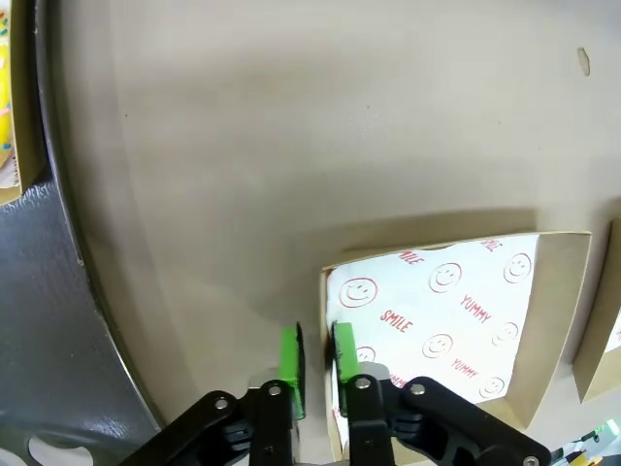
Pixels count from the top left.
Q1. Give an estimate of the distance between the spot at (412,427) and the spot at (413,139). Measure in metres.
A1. 0.113 metres

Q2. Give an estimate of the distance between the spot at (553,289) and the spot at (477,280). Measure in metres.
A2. 0.047 metres

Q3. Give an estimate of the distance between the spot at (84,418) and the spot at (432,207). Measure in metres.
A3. 0.269 metres

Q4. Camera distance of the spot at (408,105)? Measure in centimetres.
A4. 13.8 centimetres

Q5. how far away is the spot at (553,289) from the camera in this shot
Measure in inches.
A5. 6.2 inches

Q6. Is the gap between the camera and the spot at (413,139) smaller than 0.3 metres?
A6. Yes

